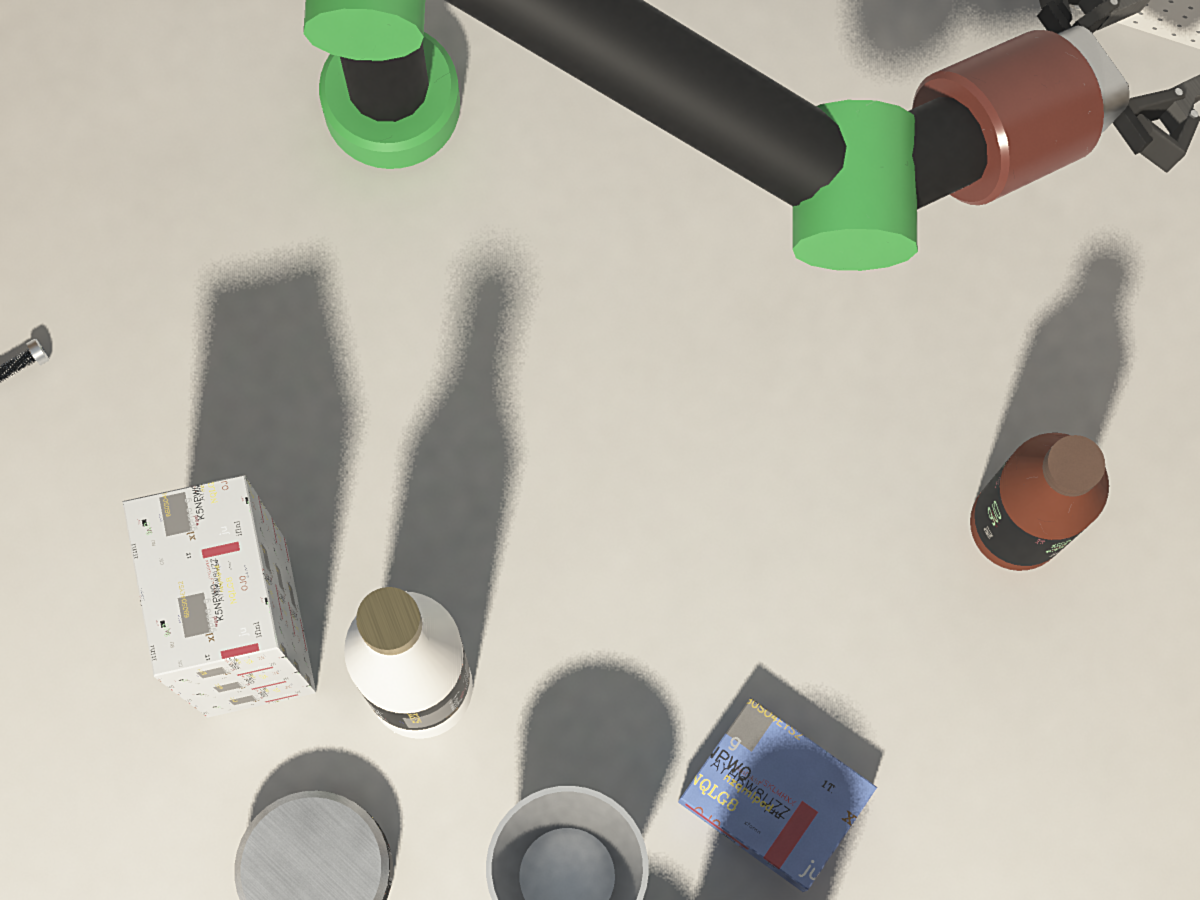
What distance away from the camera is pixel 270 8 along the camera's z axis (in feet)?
4.356

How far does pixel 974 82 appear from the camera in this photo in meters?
1.099

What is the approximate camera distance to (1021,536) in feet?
3.848

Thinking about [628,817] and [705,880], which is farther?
[705,880]

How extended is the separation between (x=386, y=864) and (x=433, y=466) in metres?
0.236

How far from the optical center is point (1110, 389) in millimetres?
1275

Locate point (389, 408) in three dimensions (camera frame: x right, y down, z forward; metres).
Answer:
(-0.125, -0.025, 1.265)

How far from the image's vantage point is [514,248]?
1291 mm

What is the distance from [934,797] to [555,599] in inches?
9.64

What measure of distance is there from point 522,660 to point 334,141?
1.121 ft

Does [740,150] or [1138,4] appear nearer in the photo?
[740,150]

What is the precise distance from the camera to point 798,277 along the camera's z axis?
1289 mm

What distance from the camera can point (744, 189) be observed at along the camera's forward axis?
4.275ft

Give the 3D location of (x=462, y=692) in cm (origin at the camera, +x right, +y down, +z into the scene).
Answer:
(-7.5, 13.2, 115.9)

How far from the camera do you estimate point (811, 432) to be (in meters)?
1.266

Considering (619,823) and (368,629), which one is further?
(619,823)

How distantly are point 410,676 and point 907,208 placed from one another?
34.2cm

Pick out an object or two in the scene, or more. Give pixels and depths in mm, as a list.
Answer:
- bottle (409, 662): 1042 mm
